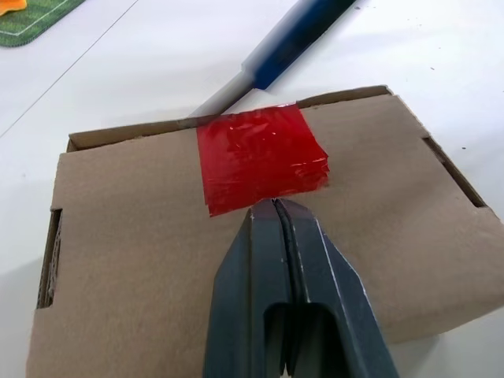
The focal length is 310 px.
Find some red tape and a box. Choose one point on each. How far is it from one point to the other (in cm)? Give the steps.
Red tape: at (261, 153), depth ≈ 11.9 cm
Box: at (135, 250), depth ≈ 9.9 cm
Difference across the image ≈ 5.3 cm
Depth difference = 11.9 - 9.9 = 2.0 cm
Straight-line distance = √(difference across the image² + depth difference²) = √(5.3² + 2.0²) = 5.7 cm
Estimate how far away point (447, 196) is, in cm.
10.8
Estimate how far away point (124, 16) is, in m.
0.342
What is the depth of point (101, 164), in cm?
11.8
